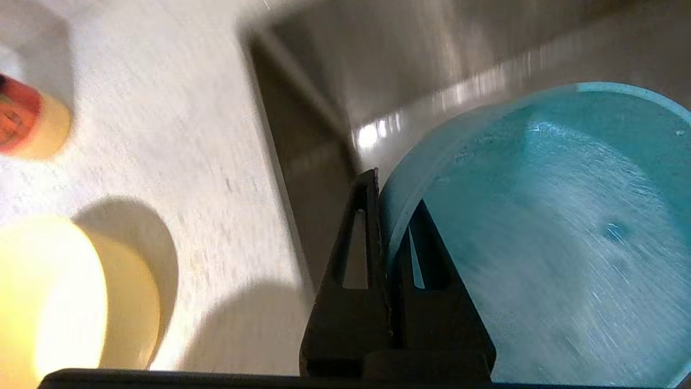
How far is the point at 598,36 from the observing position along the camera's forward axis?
0.40 meters

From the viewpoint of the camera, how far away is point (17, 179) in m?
0.28

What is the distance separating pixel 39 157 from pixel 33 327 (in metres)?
0.12

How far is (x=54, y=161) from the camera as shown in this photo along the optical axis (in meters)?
0.27

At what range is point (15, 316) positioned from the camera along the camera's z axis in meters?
0.23

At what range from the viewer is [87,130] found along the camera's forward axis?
285 millimetres

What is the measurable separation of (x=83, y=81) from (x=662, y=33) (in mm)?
590

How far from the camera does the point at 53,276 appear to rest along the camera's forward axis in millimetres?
242

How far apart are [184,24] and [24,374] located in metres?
0.29

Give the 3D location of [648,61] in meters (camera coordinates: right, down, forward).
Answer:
(0.330, -0.150, 0.382)

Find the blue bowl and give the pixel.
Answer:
[544, 233]

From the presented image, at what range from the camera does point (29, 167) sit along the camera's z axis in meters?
0.27

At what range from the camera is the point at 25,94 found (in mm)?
255

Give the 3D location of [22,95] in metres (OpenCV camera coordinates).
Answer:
(-0.236, -0.075, 0.253)
